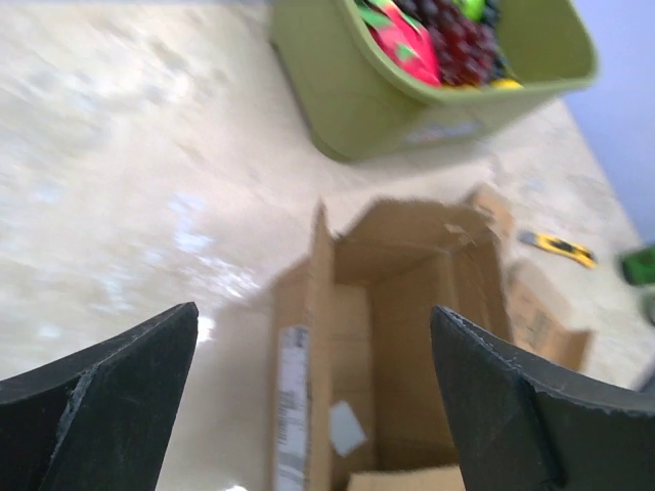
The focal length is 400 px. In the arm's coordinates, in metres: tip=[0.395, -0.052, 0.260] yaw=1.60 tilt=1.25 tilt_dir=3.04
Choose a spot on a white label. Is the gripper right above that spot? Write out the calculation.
White label: pixel (294, 338)
Spot straight below the gripper: (220, 370)
Offset right in the image ≈ 0.048 m
Offset up in the image ≈ 0.023 m
Image right, in the arm's axes = (cos(yaw), sin(yaw)) = (cos(1.60), sin(1.60)) = (-0.029, 1.000)
Image up, in the arm's axes = (-sin(yaw), cos(yaw)) = (-1.000, -0.029)
Move = offset right × image right + offset up × image up = 0.048 × (-0.029, 1.000) + 0.023 × (-1.000, -0.029) = (-0.024, 0.047) m
Target = tip + move = (0.395, -0.052) + (-0.024, 0.047) = (0.371, -0.005) m
Distance to move = √((-0.024)² + 0.047²) = 0.053 m
Lined up (within 0.02 m)? 0.053 ≥ 0.02, so no
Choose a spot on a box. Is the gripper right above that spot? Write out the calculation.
Box: pixel (358, 404)
Spot straight below the gripper: (220, 370)
Offset right in the image ≈ 0.139 m
Offset up in the image ≈ -0.028 m
Image right, in the arm's axes = (cos(yaw), sin(yaw)) = (cos(1.60), sin(1.60)) = (-0.029, 1.000)
Image up, in the arm's axes = (-sin(yaw), cos(yaw)) = (-1.000, -0.029)
Move = offset right × image right + offset up × image up = 0.139 × (-0.029, 1.000) + (-0.028) × (-1.000, -0.029) = (0.024, 0.140) m
Target = tip + move = (0.395, -0.052) + (0.024, 0.140) = (0.419, 0.088) m
Distance to move = √(0.024² + 0.140²) = 0.142 m
Lined up (within 0.02 m)? 0.142 ≥ 0.02, so no
